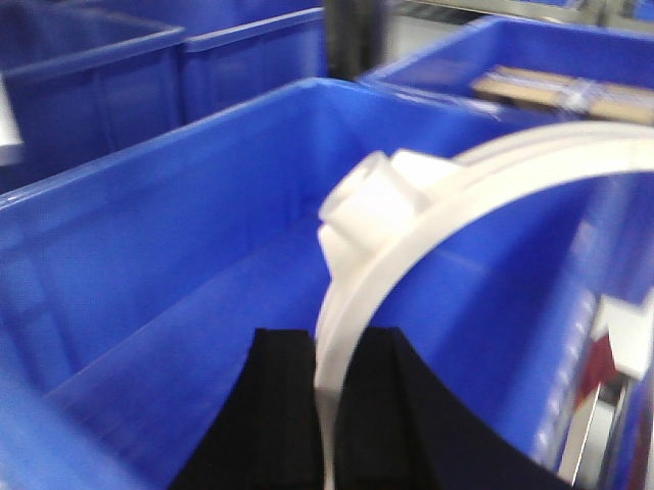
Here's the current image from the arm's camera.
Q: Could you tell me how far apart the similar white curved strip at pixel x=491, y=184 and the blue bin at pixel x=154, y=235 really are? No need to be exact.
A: About 14 inches.
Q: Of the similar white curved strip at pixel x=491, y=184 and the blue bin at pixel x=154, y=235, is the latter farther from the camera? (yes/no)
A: Yes.
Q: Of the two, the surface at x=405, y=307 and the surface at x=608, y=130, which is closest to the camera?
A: The surface at x=608, y=130.
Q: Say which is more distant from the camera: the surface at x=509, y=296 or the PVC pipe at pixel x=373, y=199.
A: The surface at x=509, y=296.
